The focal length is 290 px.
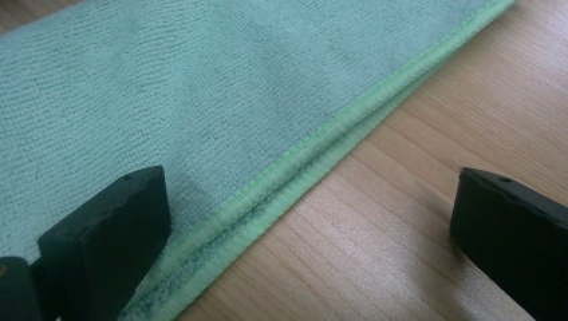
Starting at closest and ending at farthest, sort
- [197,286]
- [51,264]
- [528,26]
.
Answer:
1. [51,264]
2. [197,286]
3. [528,26]

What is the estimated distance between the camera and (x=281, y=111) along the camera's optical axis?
0.098 m

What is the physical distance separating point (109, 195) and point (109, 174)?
0.027 m

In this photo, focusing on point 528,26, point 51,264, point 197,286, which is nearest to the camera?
point 51,264

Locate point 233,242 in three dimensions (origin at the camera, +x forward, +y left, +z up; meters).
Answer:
(0.084, 0.014, -0.024)

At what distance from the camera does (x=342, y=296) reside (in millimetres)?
88

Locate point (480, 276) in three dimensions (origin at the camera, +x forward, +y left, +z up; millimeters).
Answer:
(90, -61, -36)

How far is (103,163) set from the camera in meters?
0.091

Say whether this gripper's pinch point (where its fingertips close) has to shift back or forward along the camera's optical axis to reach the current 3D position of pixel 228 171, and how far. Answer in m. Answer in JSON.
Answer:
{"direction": "back", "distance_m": 0.023}

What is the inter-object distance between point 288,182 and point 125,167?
51mm

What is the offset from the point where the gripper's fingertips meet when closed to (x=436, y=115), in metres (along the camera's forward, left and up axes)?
(0.003, -0.052, 0.024)

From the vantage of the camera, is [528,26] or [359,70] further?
[528,26]

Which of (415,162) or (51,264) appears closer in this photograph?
(51,264)

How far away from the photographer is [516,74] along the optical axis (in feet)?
0.410

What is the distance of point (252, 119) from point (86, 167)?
5.4 cm

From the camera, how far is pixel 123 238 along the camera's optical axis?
0.064 metres

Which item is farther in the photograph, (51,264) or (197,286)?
(197,286)

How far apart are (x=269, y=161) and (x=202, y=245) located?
3.2 centimetres

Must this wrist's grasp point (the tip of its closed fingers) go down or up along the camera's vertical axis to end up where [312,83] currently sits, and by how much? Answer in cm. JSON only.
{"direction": "up", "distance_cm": 3.3}

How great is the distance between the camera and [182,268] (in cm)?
8.0

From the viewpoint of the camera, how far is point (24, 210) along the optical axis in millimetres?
85

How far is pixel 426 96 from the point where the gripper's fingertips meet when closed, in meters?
0.061

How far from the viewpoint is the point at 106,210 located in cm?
6.1

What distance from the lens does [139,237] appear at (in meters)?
0.069

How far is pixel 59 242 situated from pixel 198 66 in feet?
0.237

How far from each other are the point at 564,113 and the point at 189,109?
145 millimetres

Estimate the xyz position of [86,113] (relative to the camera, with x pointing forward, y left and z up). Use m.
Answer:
(0.097, 0.066, 0.016)
